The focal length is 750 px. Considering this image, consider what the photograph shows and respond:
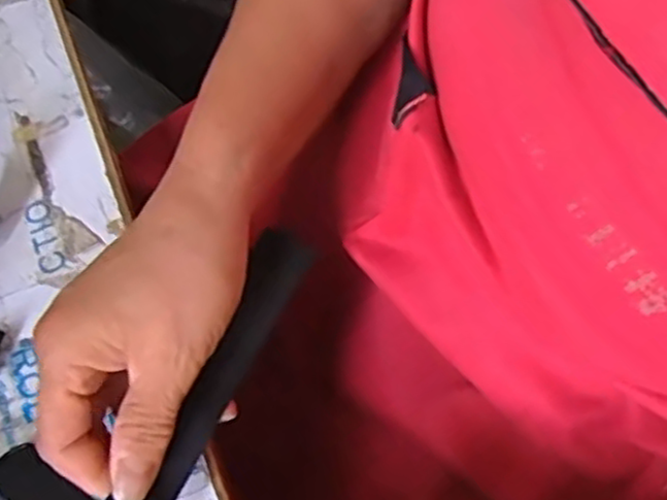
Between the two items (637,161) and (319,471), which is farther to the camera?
(319,471)

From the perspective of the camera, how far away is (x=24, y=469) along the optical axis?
1.079 feet

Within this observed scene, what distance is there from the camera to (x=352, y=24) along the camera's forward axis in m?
0.352

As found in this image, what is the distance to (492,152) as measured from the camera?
0.296 meters

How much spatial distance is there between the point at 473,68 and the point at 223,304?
13.8 centimetres

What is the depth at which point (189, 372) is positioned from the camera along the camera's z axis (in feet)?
0.947

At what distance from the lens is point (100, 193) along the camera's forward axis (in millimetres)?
383

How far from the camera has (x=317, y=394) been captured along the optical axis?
0.472 m

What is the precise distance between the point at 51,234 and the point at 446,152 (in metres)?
0.201

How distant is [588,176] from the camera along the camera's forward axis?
26.9 cm

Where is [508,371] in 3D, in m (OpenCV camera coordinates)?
(0.076, 0.053, 0.323)

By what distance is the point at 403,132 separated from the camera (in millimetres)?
320

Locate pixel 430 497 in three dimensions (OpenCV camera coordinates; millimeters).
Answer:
(51, 131, 393)

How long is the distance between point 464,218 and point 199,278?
0.368ft

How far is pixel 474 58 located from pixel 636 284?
0.109 metres

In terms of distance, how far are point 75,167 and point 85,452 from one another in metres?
0.160

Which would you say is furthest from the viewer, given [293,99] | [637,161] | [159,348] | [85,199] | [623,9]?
[85,199]

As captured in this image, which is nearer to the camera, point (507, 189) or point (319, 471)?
point (507, 189)

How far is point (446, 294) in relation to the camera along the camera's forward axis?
1.096 ft

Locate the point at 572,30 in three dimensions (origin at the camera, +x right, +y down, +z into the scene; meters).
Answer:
(0.084, -0.077, 0.262)

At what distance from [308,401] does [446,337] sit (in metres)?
0.156

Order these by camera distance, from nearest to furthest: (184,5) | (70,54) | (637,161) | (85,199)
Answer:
(637,161) < (85,199) < (70,54) < (184,5)

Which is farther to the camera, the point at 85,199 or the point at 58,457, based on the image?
the point at 85,199
